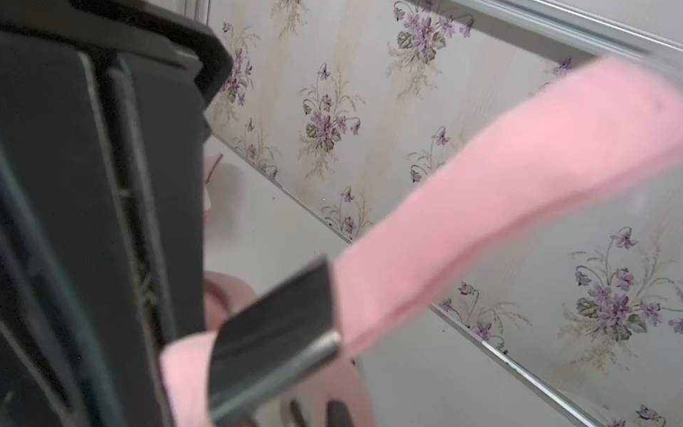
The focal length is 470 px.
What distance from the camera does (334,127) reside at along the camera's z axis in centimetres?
75.4

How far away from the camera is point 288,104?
2.601ft

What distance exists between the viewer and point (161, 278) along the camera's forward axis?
7.5 centimetres

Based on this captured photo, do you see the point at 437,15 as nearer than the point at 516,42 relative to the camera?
No

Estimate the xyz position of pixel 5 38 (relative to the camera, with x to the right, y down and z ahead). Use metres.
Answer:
(-0.050, -0.024, 0.064)

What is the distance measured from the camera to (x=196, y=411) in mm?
70

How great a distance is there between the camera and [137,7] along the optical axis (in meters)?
0.098

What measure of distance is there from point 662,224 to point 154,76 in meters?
0.591

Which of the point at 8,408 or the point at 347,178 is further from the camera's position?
the point at 347,178

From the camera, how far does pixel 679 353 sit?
0.576 metres

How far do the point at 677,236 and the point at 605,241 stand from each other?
0.219 feet

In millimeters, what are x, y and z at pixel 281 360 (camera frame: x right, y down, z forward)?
(-9, 19, 69)

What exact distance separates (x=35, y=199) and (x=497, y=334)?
2.278 ft

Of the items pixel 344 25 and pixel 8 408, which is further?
pixel 344 25

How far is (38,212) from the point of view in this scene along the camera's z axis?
0.062 meters

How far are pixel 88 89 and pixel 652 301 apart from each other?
2.099ft

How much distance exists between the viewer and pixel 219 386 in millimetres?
70

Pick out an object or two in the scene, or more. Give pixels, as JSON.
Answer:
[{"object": "pink strap", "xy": [527, 191]}, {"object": "silver metal buckle", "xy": [270, 344]}]
